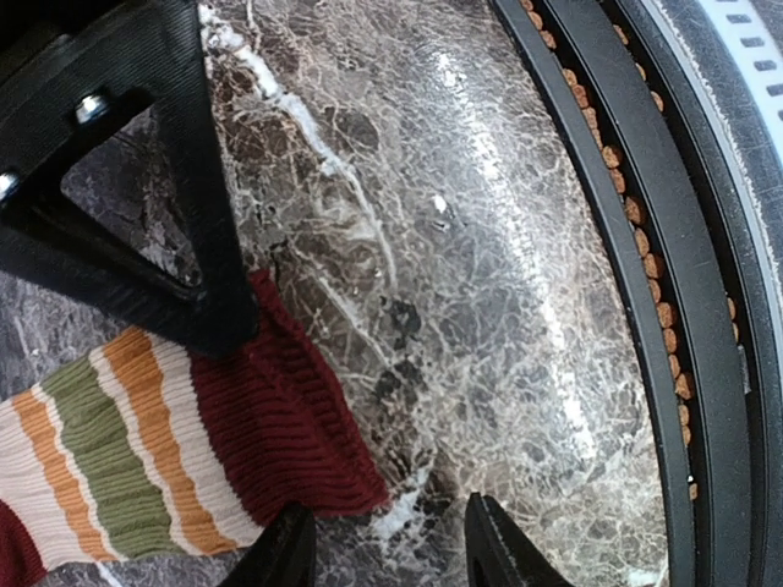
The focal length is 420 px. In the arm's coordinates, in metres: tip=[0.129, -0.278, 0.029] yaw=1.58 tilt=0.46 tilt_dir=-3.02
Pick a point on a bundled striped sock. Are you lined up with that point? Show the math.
Bundled striped sock: at (151, 449)
Spot straight below the gripper: (394, 488)
Offset right in the image ≈ -0.075 m
Offset up in the image ≈ 0.009 m
Image right, in the arm's axes = (cos(yaw), sin(yaw)) = (cos(1.58), sin(1.58)) = (-0.009, 1.000)
Image up, in the arm's axes = (-sin(yaw), cos(yaw)) = (-1.000, -0.009)
Move = offset right × image right + offset up × image up = -0.075 × (-0.009, 1.000) + 0.009 × (-1.000, -0.009) = (-0.008, -0.075) m
Goal = tip + move = (0.129, -0.278) + (-0.008, -0.075) = (0.121, -0.353) m
Distance to move = √((-0.008)² + (-0.075)²) = 0.075 m
Lined up (within 0.02 m)? 0.075 ≥ 0.02, so no
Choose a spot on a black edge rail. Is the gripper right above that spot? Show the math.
Black edge rail: at (540, 60)
Spot straight below the gripper: (394, 488)
Offset right in the image ≈ 0.048 m
Offset up in the image ≈ 0.127 m
Image right, in the arm's axes = (cos(yaw), sin(yaw)) = (cos(1.58), sin(1.58)) = (-0.009, 1.000)
Image up, in the arm's axes = (-sin(yaw), cos(yaw)) = (-1.000, -0.009)
Move = offset right × image right + offset up × image up = 0.048 × (-0.009, 1.000) + 0.127 × (-1.000, -0.009) = (-0.127, 0.047) m
Goal = tip + move = (0.129, -0.278) + (-0.127, 0.047) = (0.002, -0.231) m
Distance to move = √((-0.127)² + 0.047²) = 0.135 m
Lined up (within 0.02 m)? 0.135 ≥ 0.02, so no
